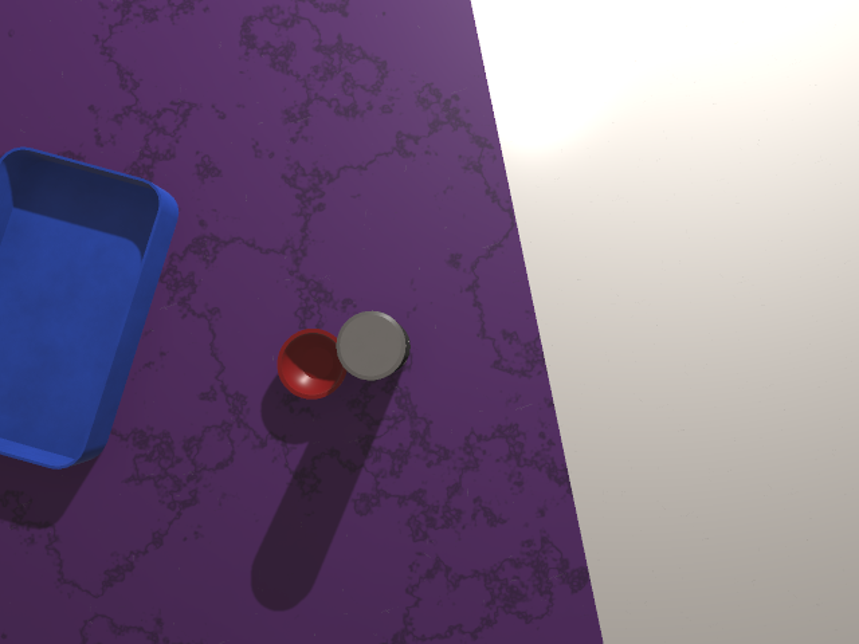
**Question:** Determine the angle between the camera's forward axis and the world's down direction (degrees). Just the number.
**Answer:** 4

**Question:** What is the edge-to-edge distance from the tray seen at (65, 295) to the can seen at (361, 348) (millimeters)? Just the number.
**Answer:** 252

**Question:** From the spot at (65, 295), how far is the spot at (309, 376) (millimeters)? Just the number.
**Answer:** 311

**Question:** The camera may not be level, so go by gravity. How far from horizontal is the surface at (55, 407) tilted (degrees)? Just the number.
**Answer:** 0

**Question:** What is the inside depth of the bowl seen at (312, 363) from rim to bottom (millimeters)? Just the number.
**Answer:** 23

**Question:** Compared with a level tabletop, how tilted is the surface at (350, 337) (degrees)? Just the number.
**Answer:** 0

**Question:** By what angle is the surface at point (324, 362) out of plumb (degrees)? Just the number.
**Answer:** 90

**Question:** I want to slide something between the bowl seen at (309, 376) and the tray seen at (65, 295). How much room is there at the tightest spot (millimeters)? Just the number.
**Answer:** 174

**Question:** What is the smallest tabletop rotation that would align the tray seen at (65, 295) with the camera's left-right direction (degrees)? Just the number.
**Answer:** 75

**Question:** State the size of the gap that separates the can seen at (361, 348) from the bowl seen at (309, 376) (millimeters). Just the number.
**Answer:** 7

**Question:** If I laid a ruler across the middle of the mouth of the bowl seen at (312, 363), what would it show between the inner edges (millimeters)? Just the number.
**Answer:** 71

